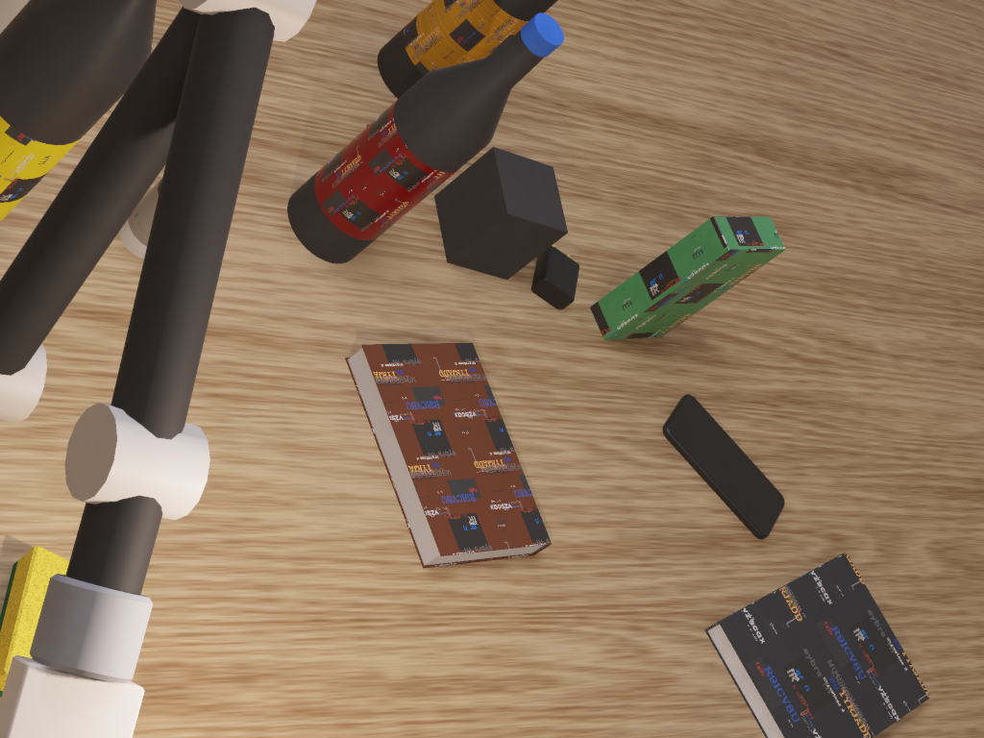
- less depth (the box near x=687, y=277 vs point x=107, y=222): Point x=107, y=222
- true distance the phone near x=724, y=466 to the box near x=687, y=277: 0.20 m
- distance from camera to point x=404, y=439: 1.82 m
- straight-line distance the bottle near x=413, y=147 to point x=404, y=439: 0.24 m
- 3D dist point x=160, y=223 to point x=135, y=17: 0.30 m
- range to the bottle near x=413, y=147: 1.79 m
- nearer item, point x=160, y=223 vs the phone near x=724, y=466: Point x=160, y=223
- proximity winner point x=141, y=152 vs point x=135, y=17: Point x=141, y=152
